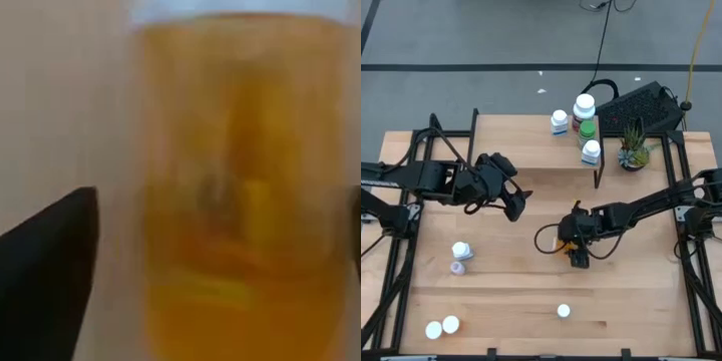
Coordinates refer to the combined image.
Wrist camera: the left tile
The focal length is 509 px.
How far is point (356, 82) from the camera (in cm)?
12.1
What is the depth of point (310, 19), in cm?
11.3
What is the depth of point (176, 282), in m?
0.104
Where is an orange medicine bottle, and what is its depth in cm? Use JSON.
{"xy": [247, 173], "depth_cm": 10.2}
